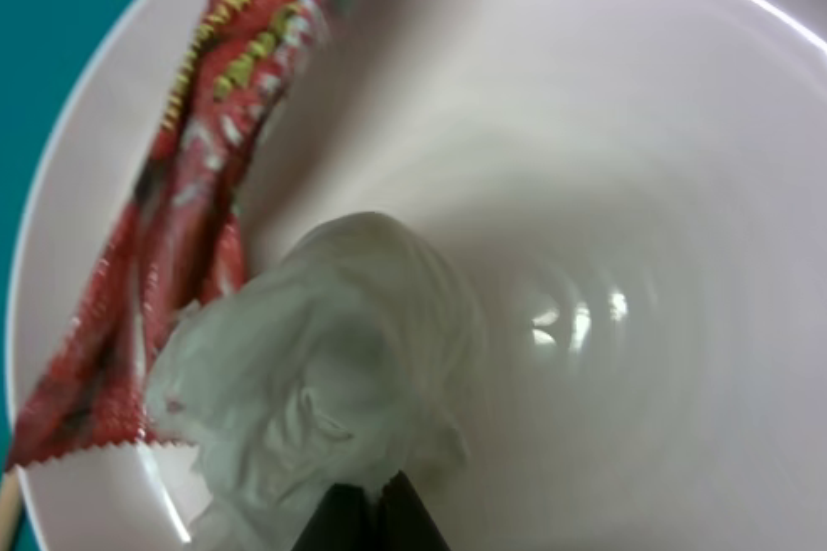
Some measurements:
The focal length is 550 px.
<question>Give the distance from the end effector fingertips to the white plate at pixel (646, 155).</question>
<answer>8.3 centimetres from the fingertips.</answer>
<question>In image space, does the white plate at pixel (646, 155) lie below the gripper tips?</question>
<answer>No.</answer>
